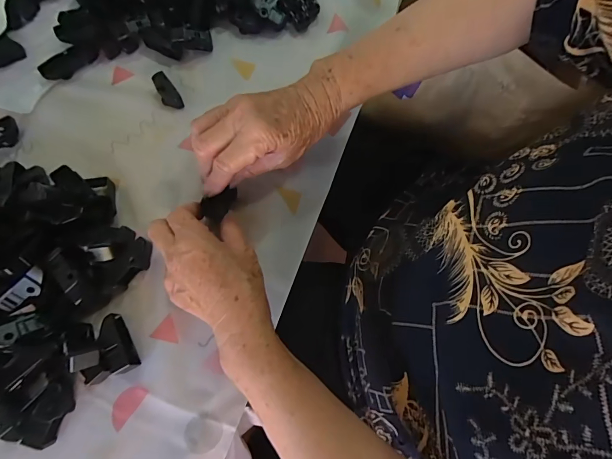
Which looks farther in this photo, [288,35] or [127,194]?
[288,35]

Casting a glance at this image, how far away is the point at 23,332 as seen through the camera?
0.296 meters

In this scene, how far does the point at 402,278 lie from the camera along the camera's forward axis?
0.311 metres

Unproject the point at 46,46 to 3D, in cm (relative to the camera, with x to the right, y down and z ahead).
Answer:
(-30.7, -21.6, 42.2)

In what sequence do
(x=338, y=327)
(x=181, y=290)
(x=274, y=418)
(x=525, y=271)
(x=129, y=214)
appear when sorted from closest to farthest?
(x=525, y=271), (x=274, y=418), (x=181, y=290), (x=129, y=214), (x=338, y=327)

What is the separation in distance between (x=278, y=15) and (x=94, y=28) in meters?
0.207

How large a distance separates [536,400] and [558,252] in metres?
0.086

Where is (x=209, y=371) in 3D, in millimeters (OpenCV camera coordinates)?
(-86, 126, 317)

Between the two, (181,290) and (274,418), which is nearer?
(274,418)

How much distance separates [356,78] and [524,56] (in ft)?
0.584

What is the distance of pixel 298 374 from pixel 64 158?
1.066 feet

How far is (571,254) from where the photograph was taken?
0.208m

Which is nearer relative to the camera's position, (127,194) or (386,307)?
(386,307)

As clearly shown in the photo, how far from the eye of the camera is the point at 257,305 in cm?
27.7

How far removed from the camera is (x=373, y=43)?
304mm

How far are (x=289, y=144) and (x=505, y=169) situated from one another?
17.3cm

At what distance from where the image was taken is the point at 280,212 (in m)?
0.361

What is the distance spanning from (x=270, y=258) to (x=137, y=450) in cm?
19.6

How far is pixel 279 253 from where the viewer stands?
0.358 meters

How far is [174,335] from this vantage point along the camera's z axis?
323mm

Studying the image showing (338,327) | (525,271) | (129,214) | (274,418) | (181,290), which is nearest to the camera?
(525,271)

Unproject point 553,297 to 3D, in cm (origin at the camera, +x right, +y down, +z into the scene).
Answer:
(14.4, 4.0, 20.7)

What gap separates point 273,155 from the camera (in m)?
0.318
